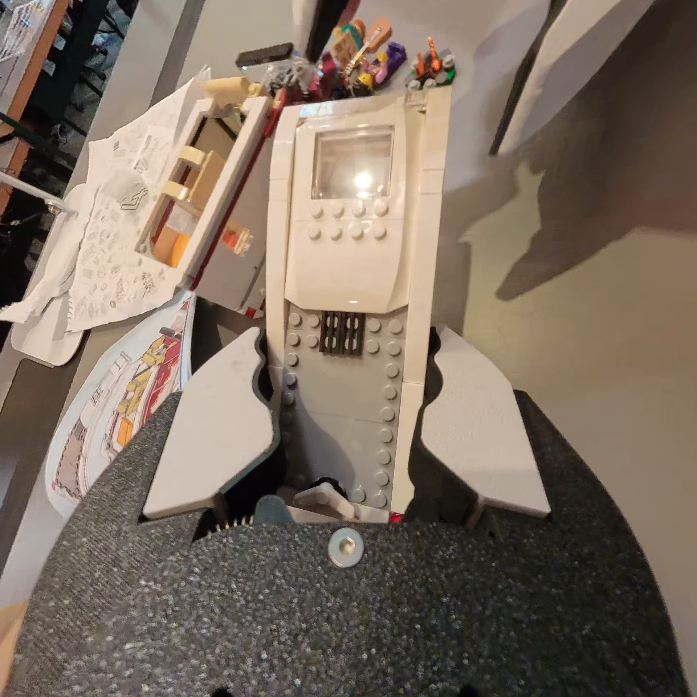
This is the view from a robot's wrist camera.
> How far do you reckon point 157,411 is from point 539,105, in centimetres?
13.4
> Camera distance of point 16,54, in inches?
45.5
